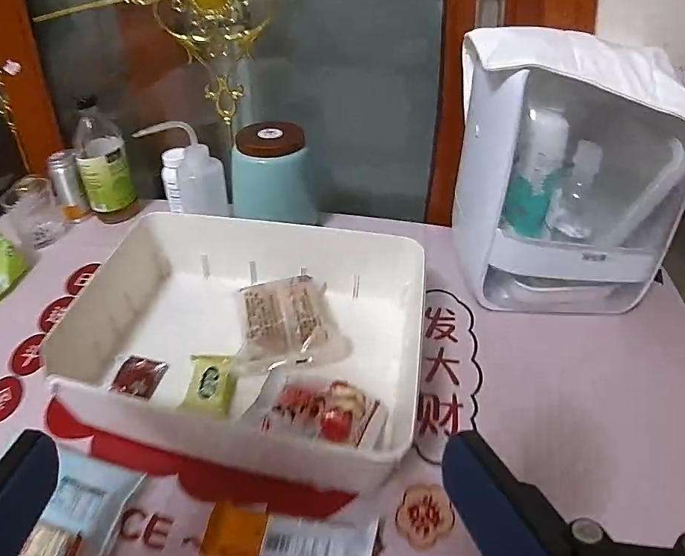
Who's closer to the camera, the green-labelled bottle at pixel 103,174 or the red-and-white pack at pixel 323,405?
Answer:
The red-and-white pack
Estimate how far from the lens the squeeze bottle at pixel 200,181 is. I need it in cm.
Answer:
53.7 centimeters
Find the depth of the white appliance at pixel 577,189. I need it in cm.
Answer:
41.7 centimeters
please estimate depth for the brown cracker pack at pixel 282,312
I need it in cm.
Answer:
43.6 centimeters
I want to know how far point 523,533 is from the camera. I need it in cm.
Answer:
7.3 centimeters
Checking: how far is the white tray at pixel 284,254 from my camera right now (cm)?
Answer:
49.3 centimeters
